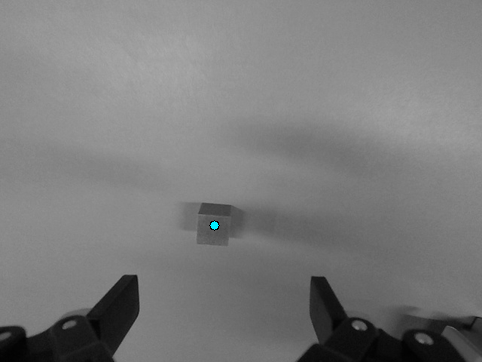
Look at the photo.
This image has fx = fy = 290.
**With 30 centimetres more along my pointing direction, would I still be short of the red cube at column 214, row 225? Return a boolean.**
false

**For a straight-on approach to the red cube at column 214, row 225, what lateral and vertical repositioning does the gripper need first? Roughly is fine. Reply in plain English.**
2 centimetres left and 1 centimetre up, then it's aligned.

